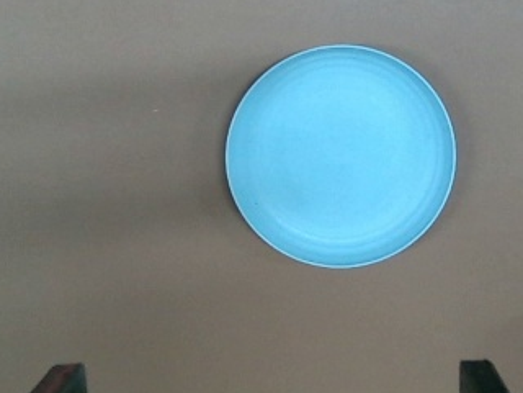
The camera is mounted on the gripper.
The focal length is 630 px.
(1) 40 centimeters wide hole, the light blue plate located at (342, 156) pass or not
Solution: yep
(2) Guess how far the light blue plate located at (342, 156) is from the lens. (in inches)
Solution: around 23 inches
